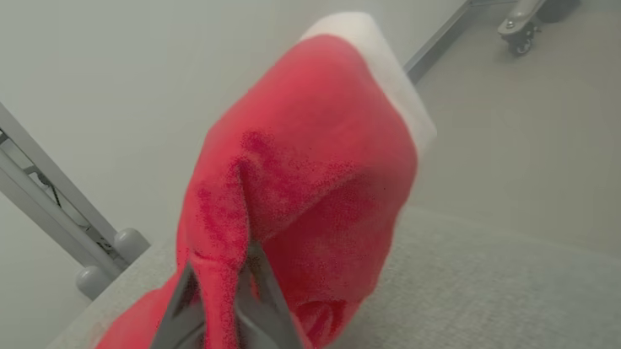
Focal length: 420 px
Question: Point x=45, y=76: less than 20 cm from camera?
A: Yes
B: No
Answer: B

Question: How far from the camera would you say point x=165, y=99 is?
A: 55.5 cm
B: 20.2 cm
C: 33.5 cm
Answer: A

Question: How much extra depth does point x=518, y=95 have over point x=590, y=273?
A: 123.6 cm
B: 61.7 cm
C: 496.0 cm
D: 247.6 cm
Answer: B

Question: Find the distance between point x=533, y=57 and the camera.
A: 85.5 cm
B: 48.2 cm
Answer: A

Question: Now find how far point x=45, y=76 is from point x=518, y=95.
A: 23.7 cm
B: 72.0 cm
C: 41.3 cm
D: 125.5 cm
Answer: B

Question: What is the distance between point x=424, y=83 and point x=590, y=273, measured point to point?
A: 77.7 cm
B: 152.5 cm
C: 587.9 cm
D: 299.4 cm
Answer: A

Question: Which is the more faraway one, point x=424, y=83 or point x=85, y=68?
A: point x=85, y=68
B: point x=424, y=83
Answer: B

